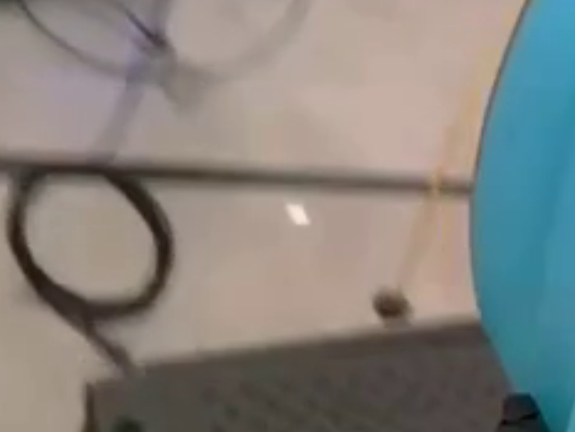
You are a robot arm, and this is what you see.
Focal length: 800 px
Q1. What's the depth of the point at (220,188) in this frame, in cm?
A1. Depth: 192cm.

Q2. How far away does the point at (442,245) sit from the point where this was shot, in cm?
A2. 202cm from the camera.

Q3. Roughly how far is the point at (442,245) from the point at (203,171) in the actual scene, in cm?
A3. The distance is about 60cm.

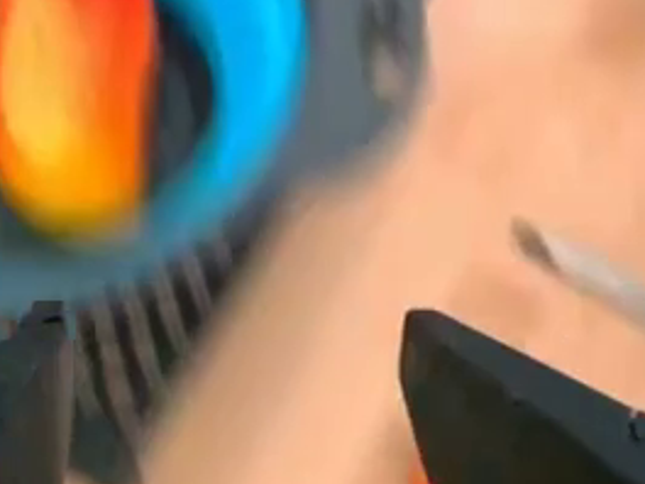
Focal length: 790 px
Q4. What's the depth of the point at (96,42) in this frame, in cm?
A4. Depth: 23cm.

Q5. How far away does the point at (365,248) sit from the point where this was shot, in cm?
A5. 44cm from the camera.

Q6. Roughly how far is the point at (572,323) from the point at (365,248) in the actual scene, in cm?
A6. The distance is about 11cm.

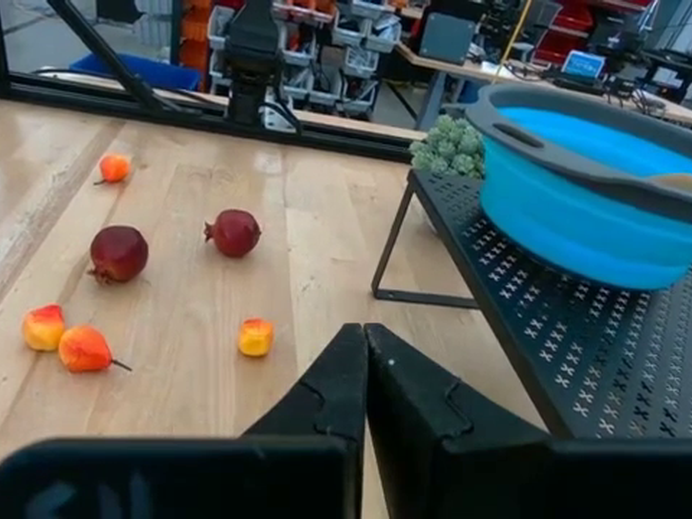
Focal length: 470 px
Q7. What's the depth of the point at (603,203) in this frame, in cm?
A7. Depth: 26cm.

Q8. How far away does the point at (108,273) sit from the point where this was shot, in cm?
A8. 38cm from the camera.

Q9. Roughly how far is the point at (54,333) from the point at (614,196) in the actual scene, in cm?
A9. The distance is about 36cm.

